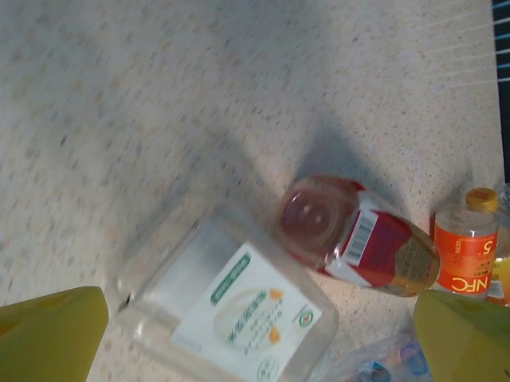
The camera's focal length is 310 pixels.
To line up with the red-labelled bottle located at (358, 243), the gripper must shift right.
In the gripper's forward direction, the gap from the tips to the red-labelled bottle located at (358, 243) measures 9 cm.
